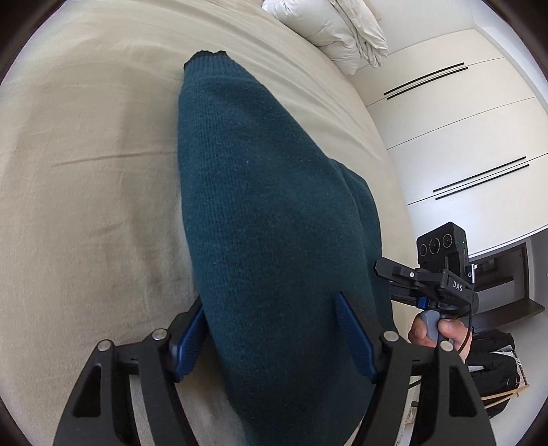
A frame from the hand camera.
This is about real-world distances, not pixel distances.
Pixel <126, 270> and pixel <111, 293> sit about 1.4 centimetres from each other.
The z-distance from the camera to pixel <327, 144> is 28.9 centimetres.
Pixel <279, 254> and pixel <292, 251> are 0.9 centimetres apart.
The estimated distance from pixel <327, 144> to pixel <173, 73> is 23.4 centimetres.
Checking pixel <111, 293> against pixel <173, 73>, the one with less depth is pixel <111, 293>.
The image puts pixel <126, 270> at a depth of 8.1 centimetres.
